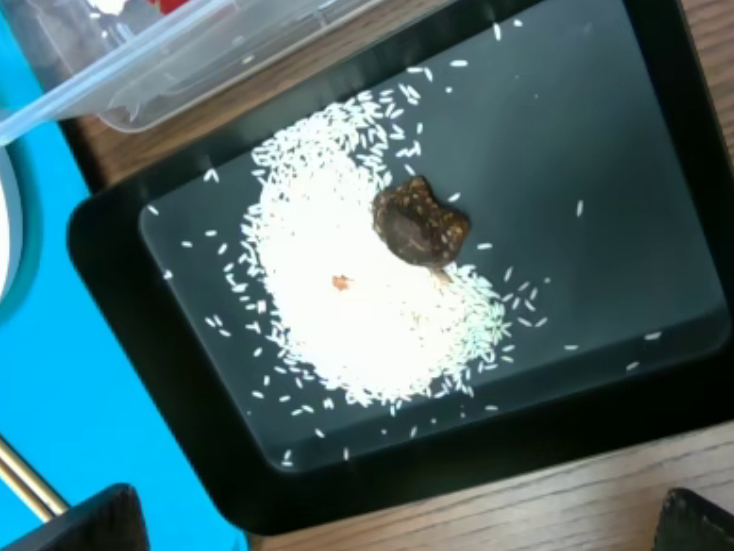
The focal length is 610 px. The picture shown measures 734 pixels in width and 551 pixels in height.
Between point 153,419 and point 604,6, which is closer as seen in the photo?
point 604,6

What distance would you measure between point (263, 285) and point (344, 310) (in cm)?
4.4

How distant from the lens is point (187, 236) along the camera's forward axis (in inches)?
12.40

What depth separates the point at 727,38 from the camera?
228 mm

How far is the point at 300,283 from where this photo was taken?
304mm

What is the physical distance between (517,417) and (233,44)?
0.215m

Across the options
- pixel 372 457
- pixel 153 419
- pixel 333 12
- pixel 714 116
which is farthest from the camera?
pixel 153 419

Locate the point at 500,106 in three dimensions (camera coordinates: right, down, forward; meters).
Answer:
(0.056, -0.070, 0.256)

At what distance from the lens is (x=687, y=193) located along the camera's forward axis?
9.72 inches

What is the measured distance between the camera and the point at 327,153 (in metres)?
0.281

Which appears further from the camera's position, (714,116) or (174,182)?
(174,182)

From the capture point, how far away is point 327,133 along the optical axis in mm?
278

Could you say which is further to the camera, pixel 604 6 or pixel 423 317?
pixel 423 317

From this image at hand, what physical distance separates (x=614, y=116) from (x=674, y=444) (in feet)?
0.512

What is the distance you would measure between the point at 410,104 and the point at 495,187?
0.051 meters

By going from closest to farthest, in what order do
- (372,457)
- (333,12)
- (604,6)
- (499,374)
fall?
(604,6)
(333,12)
(499,374)
(372,457)

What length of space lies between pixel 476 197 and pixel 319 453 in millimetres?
165

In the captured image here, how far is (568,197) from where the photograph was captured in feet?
0.851

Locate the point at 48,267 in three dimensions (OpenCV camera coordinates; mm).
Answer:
(-175, -4, 344)

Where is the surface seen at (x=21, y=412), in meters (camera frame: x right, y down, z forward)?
(-0.212, 0.085, 0.383)

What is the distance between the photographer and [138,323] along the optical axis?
1.012ft

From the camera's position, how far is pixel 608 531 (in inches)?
11.93

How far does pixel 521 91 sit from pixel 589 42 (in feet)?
0.103
